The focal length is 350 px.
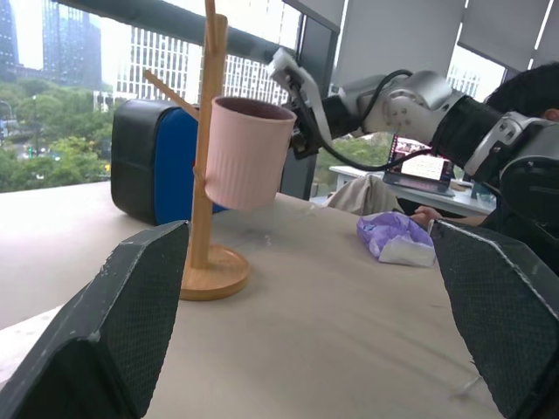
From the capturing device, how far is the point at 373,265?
51.6 centimetres

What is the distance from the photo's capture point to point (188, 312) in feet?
1.13

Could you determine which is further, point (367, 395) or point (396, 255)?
point (396, 255)

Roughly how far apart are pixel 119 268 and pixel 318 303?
13.84 inches

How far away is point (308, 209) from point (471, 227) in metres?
0.68

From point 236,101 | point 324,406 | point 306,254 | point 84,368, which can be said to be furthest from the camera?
point 306,254

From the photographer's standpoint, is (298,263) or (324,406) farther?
(298,263)

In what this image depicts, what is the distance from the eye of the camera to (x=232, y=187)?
1.033 feet

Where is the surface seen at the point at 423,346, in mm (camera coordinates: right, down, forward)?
(145, 138, 344)

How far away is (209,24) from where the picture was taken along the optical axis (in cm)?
29.3

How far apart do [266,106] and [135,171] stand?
276mm

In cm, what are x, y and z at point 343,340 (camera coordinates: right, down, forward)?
(6.3, 12.9, 33.8)

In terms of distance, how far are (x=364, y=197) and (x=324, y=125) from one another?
3.038 ft

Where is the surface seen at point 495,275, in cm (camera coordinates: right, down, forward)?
(4.6, 1.4, 7.2)

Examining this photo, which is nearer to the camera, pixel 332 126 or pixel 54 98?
pixel 332 126

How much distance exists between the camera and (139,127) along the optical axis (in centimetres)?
50.5

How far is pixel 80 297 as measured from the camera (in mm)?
62

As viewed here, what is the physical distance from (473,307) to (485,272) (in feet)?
0.04

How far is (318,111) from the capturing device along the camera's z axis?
1.238 ft

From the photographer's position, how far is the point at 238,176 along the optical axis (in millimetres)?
310

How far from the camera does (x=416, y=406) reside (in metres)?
0.27

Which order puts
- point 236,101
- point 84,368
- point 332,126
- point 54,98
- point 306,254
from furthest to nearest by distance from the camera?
point 54,98 → point 306,254 → point 332,126 → point 236,101 → point 84,368

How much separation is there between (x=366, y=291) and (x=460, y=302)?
36.1cm
